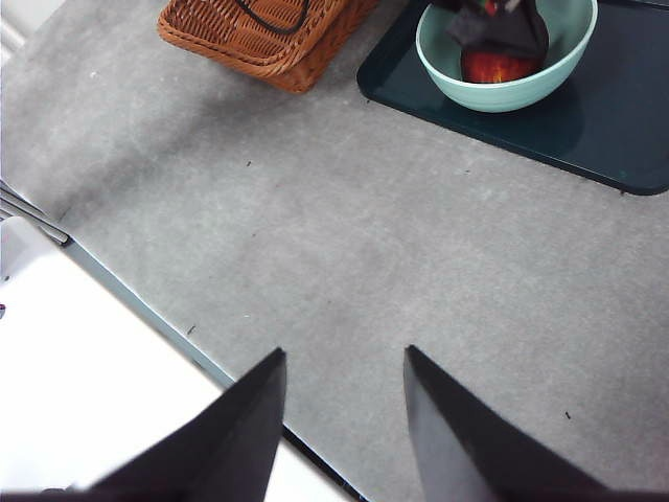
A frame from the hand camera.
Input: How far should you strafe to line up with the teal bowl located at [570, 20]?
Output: right by 16.2 centimetres
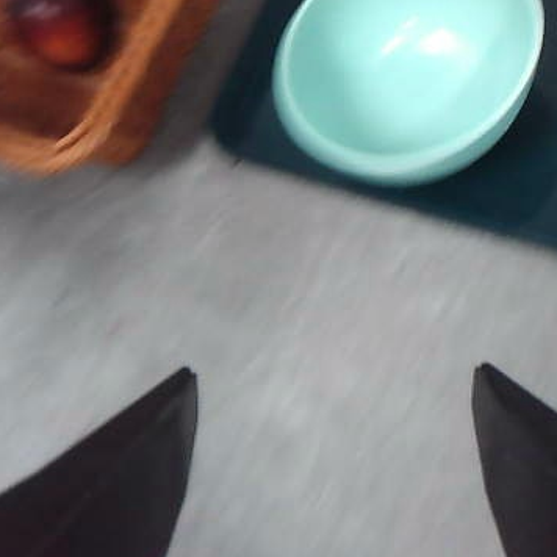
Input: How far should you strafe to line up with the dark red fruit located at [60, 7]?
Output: left by 15.7 centimetres
